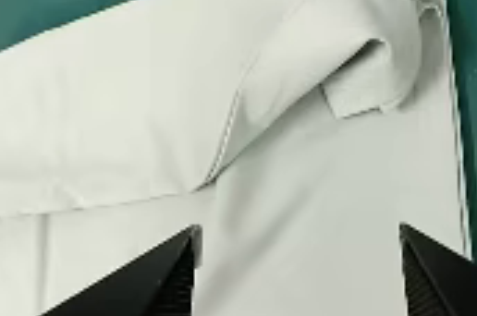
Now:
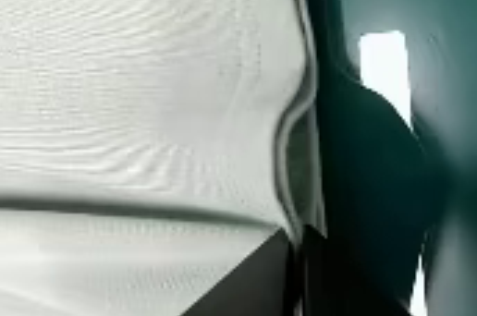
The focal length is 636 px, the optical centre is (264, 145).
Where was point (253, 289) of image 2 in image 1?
on the gripper
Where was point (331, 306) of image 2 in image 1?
on the gripper
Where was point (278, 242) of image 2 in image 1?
on the gripper
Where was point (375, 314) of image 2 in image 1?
on the gripper
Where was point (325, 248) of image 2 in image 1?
on the gripper
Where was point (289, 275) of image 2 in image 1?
on the gripper
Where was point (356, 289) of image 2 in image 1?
on the gripper
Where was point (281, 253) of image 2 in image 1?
on the gripper
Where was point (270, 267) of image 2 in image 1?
on the gripper
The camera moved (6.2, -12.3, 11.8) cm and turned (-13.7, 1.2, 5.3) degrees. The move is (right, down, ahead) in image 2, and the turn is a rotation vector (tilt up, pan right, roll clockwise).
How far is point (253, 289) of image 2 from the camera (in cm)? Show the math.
Same point in image 1: it moves with the camera, so can't triangulate
Depth by eye ≈ 12.5 cm
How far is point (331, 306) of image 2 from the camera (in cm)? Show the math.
Same point in image 1: it moves with the camera, so can't triangulate
Depth by eye ≈ 11.7 cm
